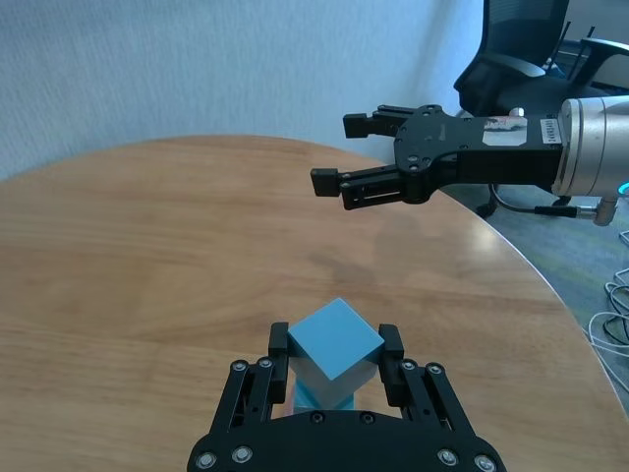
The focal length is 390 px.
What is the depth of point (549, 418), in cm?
24.6
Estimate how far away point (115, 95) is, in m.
0.469
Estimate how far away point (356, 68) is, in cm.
96.7
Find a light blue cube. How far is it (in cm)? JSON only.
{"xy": [335, 346], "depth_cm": 16.0}
